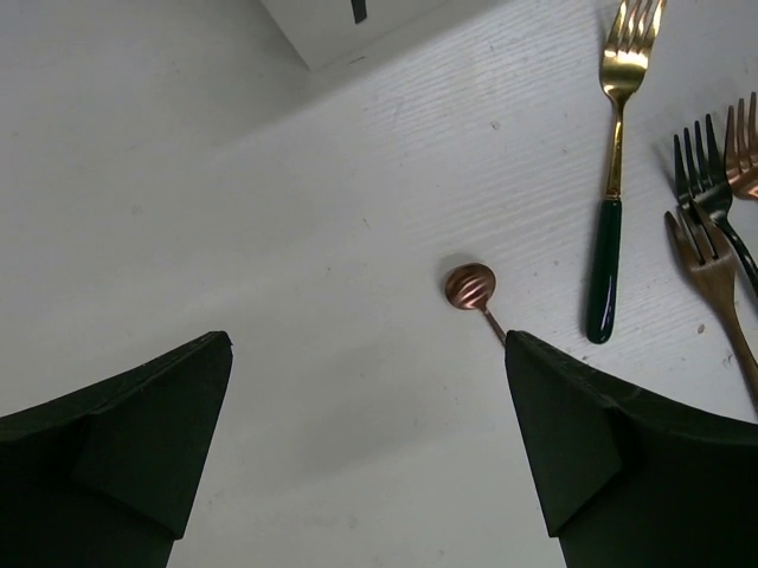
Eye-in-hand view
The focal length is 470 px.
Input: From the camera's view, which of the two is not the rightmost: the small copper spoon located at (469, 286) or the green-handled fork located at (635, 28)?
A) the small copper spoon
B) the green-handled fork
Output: A)
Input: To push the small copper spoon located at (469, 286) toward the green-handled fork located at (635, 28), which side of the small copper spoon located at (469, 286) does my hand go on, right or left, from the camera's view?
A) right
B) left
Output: B)
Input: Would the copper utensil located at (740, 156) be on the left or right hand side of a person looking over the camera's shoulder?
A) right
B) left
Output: A)
